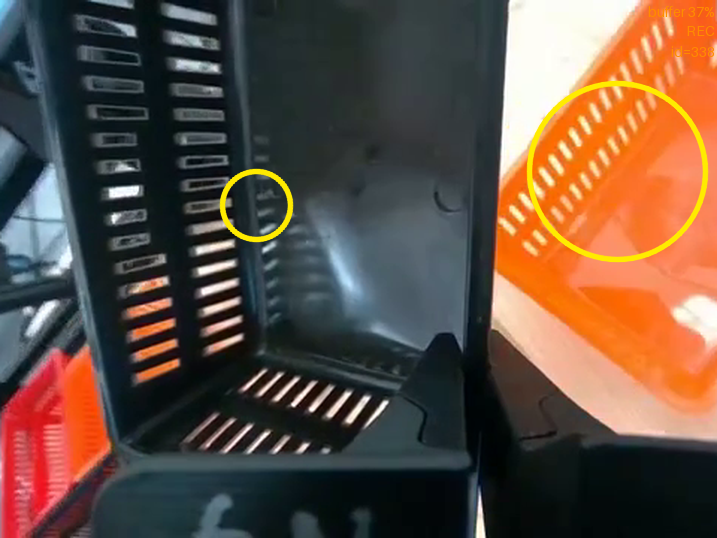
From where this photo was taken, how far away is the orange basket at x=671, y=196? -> 0.227m
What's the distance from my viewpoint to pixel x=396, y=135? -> 0.141m
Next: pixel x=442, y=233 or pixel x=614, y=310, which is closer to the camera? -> pixel x=442, y=233
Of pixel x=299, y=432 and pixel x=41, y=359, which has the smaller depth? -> pixel x=299, y=432
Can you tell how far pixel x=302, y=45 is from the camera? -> 0.146m
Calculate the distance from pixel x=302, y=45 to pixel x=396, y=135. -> 0.039m
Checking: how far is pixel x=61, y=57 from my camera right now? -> 0.126m
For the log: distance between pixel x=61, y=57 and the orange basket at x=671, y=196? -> 0.251m
